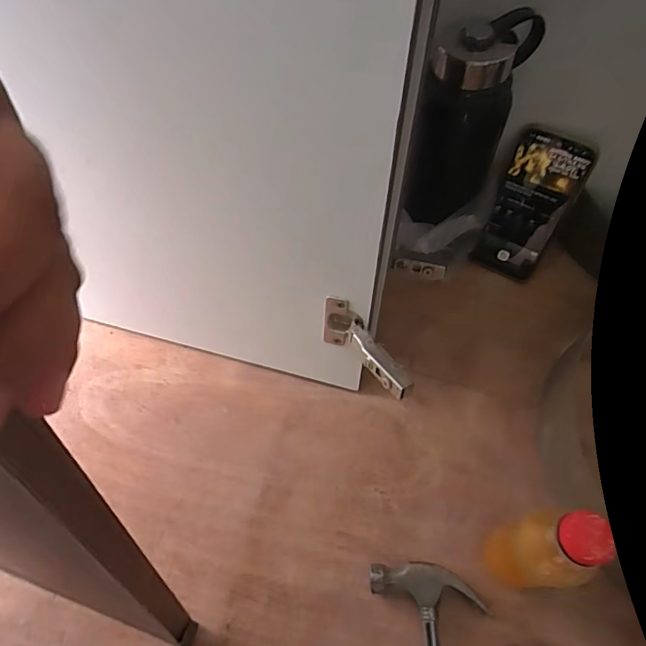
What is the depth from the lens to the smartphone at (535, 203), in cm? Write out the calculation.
Opposite edges: (564, 135), (505, 275)
Physical size parallel to the image plane: about 16.9 cm
Apparent size = sqrt((564 - 505)^2 + (275 - 135)^2) = 152 px
Focal length: about 480 px
Distance from the camera = focal length * physical size / apparent size = 480 * 16.9 / 152 = 53.4 cm
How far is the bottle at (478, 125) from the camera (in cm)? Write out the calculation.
Opposite edges: (523, 6), (434, 225)
Physical size parallel to the image plane: about 22.2 cm
Apparent size = sqrt((523 - 434)^2 + (225 - 6)^2) = 236 px
Distance from the camera = focal length * physical size / apparent size = 480 * 22.2 / 236 = 45.2 cm
